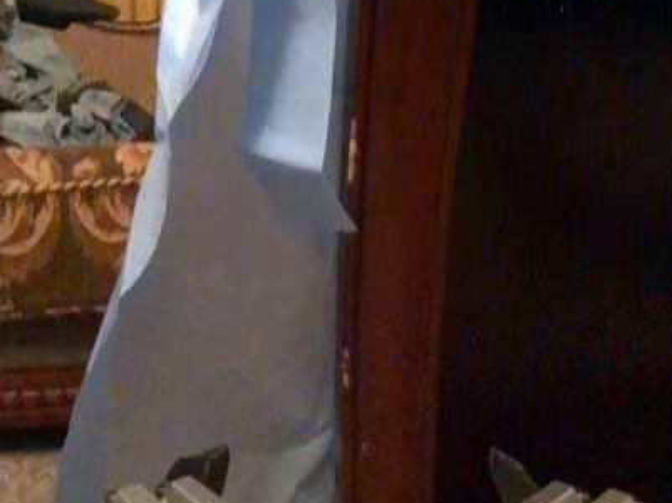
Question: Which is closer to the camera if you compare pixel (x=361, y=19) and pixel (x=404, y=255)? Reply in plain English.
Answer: Between pixel (x=404, y=255) and pixel (x=361, y=19), the nearer to the camera turns out to be pixel (x=361, y=19).

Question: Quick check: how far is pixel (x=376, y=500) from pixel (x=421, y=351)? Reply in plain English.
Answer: Pixel (x=376, y=500) and pixel (x=421, y=351) are 8.8 cm apart.

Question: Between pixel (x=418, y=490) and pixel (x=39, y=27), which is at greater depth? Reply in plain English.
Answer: Of pixel (x=418, y=490) and pixel (x=39, y=27), the one farther from the camera is pixel (x=39, y=27).

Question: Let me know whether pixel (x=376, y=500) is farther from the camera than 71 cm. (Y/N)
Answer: N

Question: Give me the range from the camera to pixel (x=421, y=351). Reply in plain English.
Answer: The range from the camera to pixel (x=421, y=351) is 36.9 cm.

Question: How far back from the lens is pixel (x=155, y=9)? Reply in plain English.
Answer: Looking through the camera, pixel (x=155, y=9) is about 233.3 cm away.

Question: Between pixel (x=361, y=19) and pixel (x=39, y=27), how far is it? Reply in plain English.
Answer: The distance of pixel (x=39, y=27) from pixel (x=361, y=19) is about 170.1 cm.

